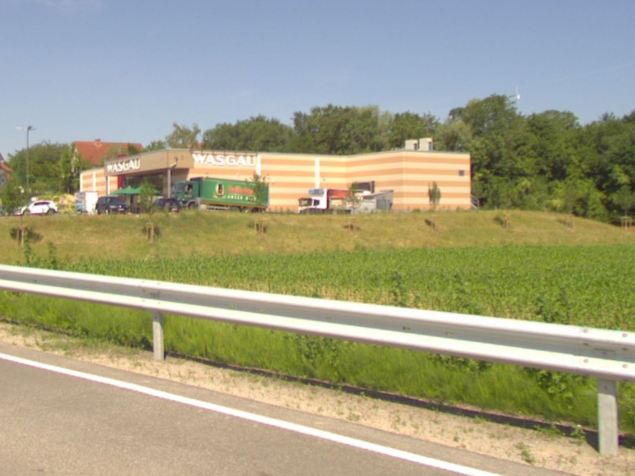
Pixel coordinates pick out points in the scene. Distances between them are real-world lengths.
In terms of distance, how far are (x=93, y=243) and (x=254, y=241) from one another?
44.9 ft

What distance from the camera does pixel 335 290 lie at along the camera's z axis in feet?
99.8

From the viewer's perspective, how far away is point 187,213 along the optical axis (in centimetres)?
6404

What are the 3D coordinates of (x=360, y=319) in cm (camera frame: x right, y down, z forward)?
(130, 257, 2450)

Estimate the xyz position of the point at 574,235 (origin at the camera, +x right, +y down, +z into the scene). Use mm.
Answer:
(26074, -477, 81932)

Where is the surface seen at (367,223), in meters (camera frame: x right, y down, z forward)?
(4.43, -1.38, 69.62)

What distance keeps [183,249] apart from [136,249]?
3.77 metres

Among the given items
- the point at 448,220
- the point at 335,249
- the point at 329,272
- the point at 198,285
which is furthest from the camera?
the point at 448,220

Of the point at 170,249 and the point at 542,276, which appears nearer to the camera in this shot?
the point at 542,276

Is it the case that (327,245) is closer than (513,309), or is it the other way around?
(513,309)

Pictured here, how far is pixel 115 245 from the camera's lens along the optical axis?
51.2 m

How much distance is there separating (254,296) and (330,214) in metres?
39.7

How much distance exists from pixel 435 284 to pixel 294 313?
9.56 meters

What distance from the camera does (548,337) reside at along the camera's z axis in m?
21.6

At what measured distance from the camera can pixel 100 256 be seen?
48792mm

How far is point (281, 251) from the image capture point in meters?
57.7

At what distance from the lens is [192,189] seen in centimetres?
6603

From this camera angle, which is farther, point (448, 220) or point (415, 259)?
point (448, 220)

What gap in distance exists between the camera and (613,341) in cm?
1993

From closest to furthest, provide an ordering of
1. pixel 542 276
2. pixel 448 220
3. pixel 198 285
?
pixel 198 285
pixel 542 276
pixel 448 220

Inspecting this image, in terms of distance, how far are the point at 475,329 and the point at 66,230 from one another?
119ft

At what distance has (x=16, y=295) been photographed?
9605 mm

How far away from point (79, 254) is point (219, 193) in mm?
21153
